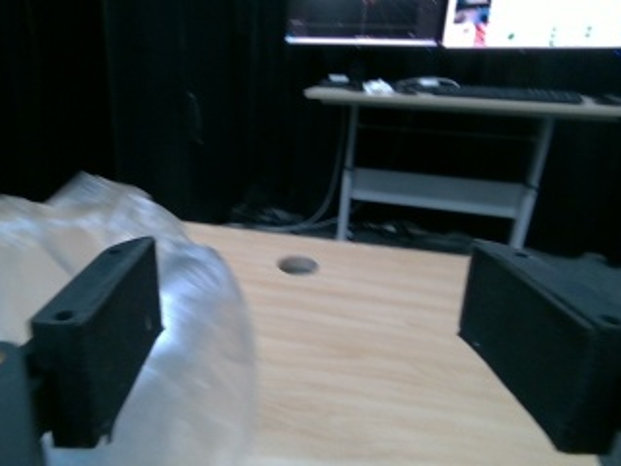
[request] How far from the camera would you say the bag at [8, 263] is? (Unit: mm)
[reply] 192 millimeters from the camera.
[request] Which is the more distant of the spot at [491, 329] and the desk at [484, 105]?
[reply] Farther: the desk at [484, 105]
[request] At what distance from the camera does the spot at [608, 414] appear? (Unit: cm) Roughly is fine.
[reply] It's roughly 7 centimeters from the lens.
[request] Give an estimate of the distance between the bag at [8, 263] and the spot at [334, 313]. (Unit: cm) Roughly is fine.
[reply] 30 centimeters
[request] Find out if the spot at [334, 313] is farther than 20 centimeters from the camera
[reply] Yes
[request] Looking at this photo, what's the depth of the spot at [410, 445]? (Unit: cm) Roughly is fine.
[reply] That's 29 centimeters.
